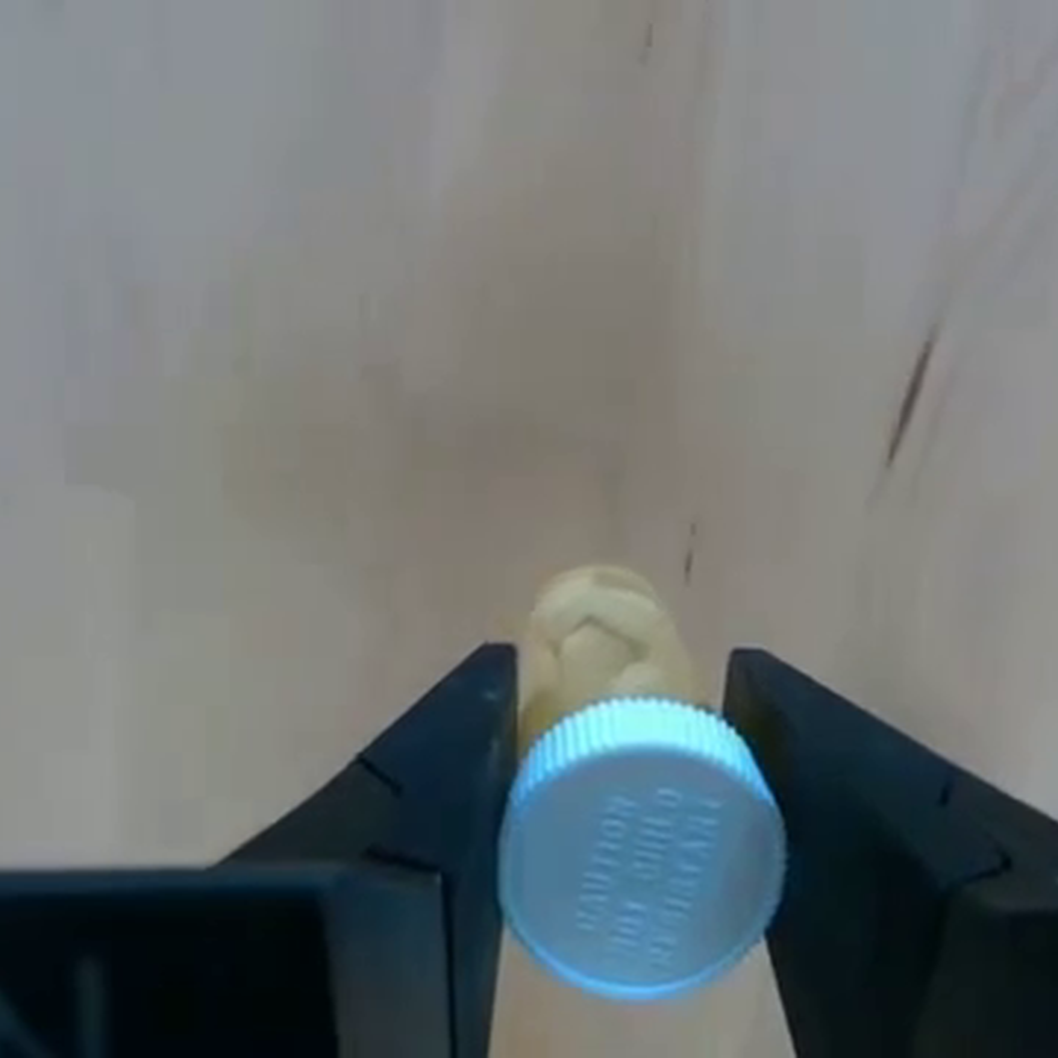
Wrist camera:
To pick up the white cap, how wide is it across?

0.023 metres.

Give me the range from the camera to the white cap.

0.076 metres.

